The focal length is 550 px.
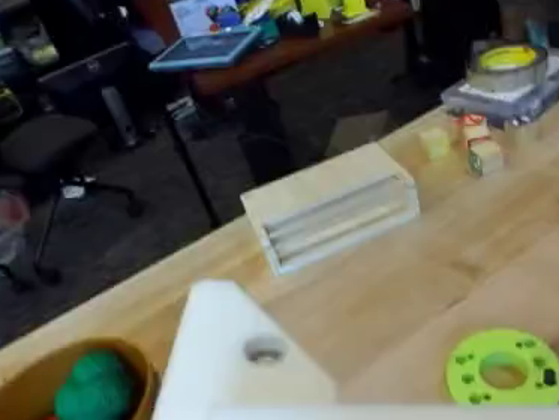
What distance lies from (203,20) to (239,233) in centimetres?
136.9

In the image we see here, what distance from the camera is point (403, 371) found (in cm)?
46.2

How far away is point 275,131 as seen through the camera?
5.759 ft

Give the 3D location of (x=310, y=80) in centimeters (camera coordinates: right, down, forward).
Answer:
(20.0, -80.2, 338.1)

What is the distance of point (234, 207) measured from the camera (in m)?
2.446

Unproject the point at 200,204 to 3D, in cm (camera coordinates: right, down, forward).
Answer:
(-36.0, -2.4, 257.3)

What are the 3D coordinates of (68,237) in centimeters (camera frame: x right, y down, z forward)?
(-97.8, 13.0, 267.2)

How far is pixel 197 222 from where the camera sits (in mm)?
2440

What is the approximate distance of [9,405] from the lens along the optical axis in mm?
452

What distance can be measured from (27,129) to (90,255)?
650 mm

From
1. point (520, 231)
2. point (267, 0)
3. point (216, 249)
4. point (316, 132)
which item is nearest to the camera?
point (520, 231)

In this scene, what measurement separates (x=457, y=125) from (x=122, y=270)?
1.809m

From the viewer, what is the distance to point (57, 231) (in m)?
2.744

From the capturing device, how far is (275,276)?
61.8 cm

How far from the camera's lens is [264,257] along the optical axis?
0.652 m

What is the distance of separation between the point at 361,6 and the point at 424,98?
1229 mm

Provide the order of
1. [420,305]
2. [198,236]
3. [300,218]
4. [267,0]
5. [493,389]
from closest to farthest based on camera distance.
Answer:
[493,389] < [420,305] < [300,218] < [267,0] < [198,236]

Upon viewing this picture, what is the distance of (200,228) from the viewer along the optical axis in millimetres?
2396

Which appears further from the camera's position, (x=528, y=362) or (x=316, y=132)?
(x=316, y=132)

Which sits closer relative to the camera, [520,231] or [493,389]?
[493,389]

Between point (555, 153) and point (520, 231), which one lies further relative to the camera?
point (555, 153)

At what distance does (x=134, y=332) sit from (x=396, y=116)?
228.2 centimetres

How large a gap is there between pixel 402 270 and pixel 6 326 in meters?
2.071
